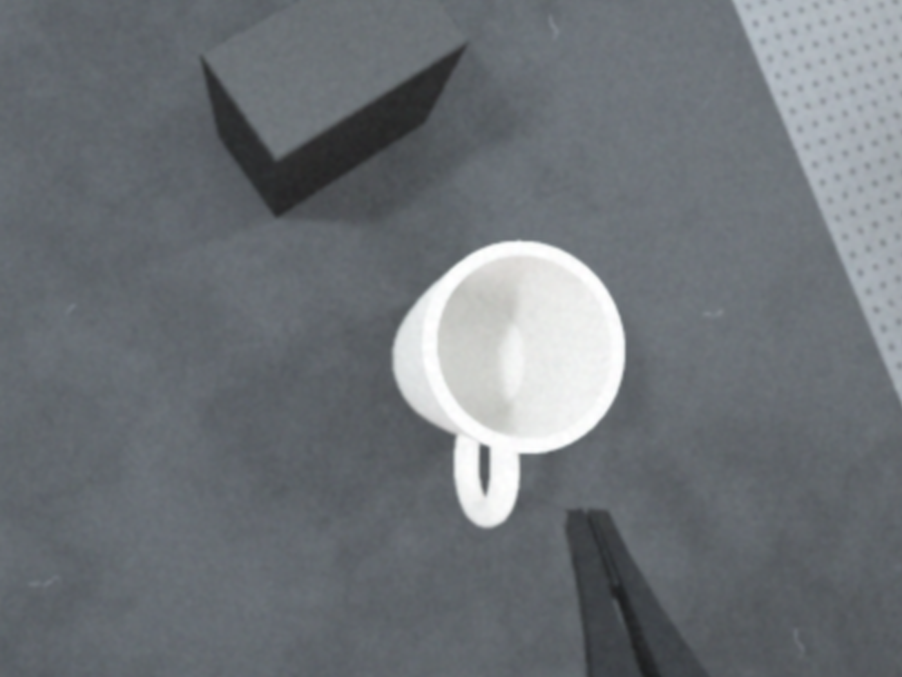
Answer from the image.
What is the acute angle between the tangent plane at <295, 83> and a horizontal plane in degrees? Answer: 0
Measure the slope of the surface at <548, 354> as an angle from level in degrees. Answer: 87
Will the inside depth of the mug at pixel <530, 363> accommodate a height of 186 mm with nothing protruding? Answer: No
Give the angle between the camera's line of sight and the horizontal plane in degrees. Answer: 76
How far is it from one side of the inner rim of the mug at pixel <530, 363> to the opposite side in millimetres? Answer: 69
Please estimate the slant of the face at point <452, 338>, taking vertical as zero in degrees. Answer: 90
